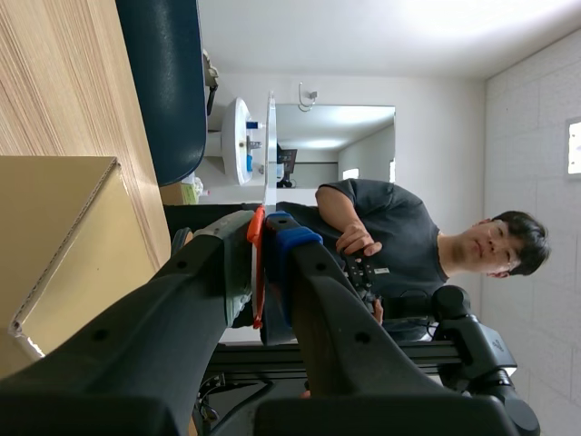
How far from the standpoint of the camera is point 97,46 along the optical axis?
1.168ft

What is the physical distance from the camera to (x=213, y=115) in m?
2.50

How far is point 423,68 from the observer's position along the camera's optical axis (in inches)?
93.23

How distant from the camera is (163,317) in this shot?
71mm

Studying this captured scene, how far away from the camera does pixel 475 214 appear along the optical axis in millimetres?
2596

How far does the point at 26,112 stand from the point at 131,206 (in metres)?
0.14

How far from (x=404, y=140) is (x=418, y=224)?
5.263 ft

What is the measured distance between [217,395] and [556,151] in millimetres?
2114

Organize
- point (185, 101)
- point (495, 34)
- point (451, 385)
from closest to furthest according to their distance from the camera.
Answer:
point (185, 101)
point (451, 385)
point (495, 34)

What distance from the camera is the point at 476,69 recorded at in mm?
2367

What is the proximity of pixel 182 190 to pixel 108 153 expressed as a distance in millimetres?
1698

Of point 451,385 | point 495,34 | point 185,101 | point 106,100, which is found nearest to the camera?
point 106,100

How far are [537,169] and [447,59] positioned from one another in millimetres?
866

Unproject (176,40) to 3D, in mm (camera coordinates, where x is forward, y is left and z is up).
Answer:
(492, 167, 245)

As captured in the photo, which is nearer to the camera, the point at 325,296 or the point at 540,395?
the point at 325,296

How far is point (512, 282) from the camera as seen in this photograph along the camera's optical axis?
7.613 feet

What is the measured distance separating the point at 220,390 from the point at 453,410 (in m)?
0.92

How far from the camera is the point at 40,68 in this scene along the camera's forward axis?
26.8 cm

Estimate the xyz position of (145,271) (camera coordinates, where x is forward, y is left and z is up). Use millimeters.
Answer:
(206, 88, -32)

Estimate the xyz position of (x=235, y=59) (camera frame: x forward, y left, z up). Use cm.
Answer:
(228.2, 39.1, 100.8)

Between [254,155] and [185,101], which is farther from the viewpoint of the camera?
[254,155]

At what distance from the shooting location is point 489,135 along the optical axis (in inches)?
98.36

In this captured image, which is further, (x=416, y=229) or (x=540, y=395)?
(x=540, y=395)
